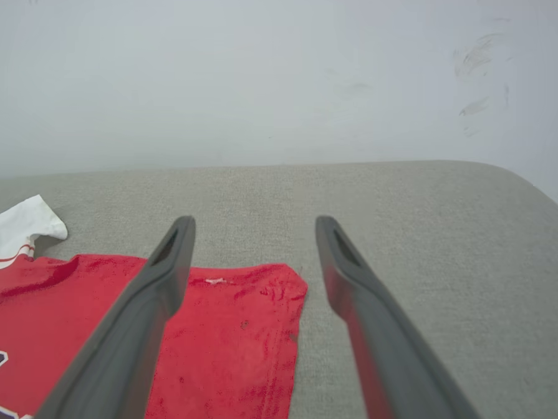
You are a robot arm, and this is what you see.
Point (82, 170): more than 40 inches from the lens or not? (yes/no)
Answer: No
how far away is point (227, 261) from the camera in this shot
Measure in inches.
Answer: 11.4 inches
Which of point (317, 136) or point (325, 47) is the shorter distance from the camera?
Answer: Point (325, 47)
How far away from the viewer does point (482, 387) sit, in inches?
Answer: 8.0 inches
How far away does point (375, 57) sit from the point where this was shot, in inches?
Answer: 20.6 inches
